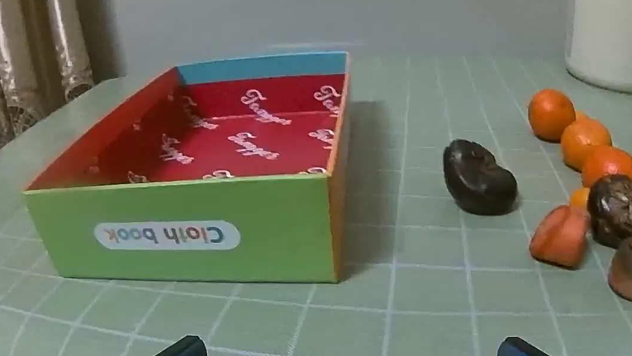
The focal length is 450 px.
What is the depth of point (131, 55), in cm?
69.2
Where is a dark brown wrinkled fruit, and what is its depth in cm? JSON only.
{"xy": [480, 186], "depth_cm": 25.3}
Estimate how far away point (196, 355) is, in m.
0.122
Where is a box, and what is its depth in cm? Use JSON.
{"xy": [246, 156], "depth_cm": 33.8}
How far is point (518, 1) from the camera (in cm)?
55.1
